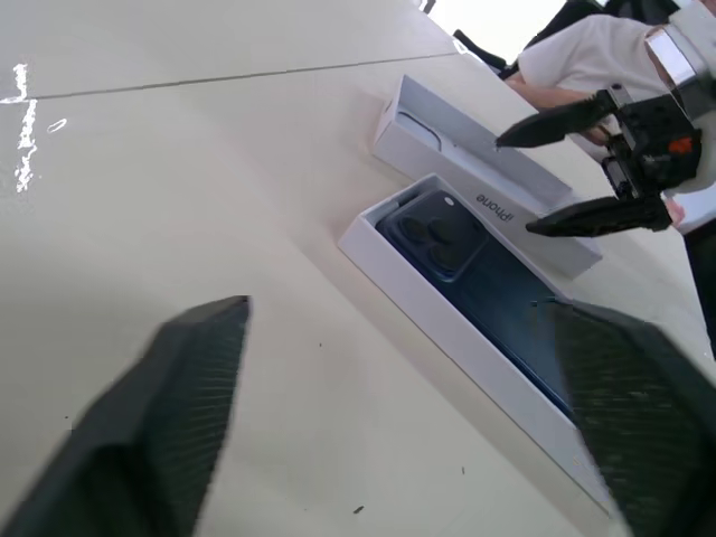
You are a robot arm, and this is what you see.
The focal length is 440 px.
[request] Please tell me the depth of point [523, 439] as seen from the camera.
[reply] 19.3 centimeters
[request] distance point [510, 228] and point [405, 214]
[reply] 13.1 centimeters
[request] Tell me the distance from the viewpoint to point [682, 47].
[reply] 22.5 centimeters
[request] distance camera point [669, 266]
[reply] 47.9 centimeters
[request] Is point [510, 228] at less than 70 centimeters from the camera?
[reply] yes
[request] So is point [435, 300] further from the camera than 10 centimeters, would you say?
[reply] yes
